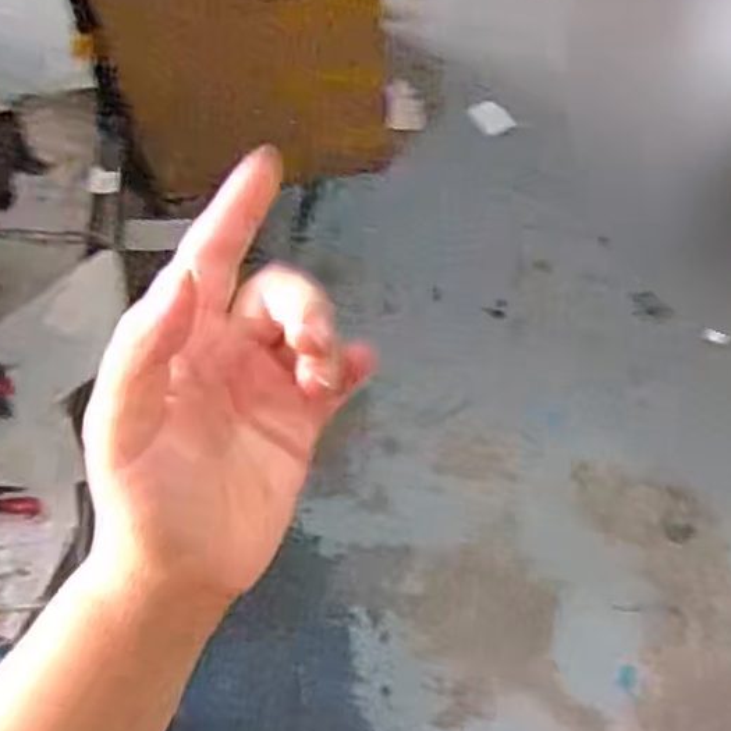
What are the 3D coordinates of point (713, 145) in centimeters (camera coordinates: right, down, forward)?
(61.3, -38.7, 168.3)

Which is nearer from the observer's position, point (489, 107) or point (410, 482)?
point (410, 482)

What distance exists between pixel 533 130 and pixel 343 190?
0.387 meters

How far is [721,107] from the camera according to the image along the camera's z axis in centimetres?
167.6

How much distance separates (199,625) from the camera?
32.7 cm

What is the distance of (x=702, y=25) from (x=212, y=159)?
35.03 inches

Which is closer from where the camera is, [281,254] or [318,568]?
[318,568]

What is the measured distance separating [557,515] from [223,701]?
54.6 centimetres

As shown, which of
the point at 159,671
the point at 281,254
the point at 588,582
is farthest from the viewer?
the point at 281,254

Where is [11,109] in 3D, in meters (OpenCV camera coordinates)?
(-0.544, -0.393, 1.459)

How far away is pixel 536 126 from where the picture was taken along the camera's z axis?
1.757m

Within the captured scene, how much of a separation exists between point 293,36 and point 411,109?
1.274ft

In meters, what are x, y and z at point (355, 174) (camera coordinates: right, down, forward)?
(-0.017, -0.329, 1.644)

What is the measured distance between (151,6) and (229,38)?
4.63 inches

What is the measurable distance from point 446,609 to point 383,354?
46.0 cm

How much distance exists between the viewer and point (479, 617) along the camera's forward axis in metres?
1.291

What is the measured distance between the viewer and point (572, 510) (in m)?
1.396

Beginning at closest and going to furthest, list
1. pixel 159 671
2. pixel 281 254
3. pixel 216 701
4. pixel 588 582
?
pixel 159 671 < pixel 216 701 < pixel 588 582 < pixel 281 254

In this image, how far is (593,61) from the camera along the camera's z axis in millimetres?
1731

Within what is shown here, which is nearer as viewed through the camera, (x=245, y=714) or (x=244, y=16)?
(x=245, y=714)

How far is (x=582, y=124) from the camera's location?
174.7cm

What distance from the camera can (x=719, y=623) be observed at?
129.2 cm

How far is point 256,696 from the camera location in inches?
47.94
